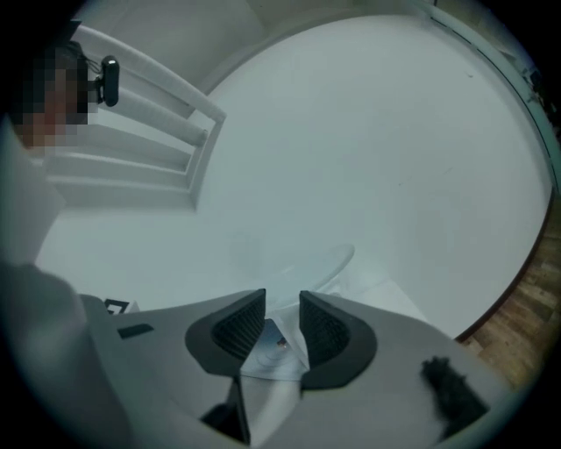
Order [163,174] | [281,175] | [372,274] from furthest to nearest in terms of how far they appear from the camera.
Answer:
1. [163,174]
2. [281,175]
3. [372,274]

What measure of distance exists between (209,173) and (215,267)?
1.921ft

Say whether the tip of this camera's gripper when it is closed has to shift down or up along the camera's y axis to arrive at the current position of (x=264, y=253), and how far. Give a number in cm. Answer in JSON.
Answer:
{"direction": "down", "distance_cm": 8.2}

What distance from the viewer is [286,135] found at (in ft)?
1.73

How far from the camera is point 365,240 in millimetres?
411

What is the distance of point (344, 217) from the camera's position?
0.44m

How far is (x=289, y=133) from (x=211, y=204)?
0.58 m

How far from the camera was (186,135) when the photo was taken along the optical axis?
666 millimetres

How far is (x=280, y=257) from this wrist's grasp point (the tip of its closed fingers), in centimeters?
44.5

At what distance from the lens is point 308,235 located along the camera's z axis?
1.625 feet

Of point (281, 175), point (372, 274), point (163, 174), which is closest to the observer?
point (372, 274)

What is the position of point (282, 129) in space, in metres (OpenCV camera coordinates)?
(0.004, -0.438, 0.535)

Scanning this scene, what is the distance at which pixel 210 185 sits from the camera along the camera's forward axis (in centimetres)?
73.6

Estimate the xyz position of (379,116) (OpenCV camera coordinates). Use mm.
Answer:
(385, -427, 362)

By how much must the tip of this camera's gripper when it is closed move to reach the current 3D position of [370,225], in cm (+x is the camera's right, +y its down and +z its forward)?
(31.2, -4.6, 29.8)

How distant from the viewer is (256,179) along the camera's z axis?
0.59 meters

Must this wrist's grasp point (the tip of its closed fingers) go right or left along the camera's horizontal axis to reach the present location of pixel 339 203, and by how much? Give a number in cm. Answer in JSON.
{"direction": "right", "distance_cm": 21.4}

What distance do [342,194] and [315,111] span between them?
1.296 feet

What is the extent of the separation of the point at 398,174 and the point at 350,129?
9.74 inches

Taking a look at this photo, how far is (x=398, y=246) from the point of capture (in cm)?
36.1

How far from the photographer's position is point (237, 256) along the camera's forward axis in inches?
25.19

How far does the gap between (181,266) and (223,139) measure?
0.77 m

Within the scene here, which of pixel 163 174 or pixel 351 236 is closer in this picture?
pixel 351 236

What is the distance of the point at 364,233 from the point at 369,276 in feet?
0.51

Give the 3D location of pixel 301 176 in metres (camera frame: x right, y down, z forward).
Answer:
(0.076, -0.187, 0.504)

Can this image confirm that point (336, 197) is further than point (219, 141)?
No

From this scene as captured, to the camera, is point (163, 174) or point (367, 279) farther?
point (163, 174)
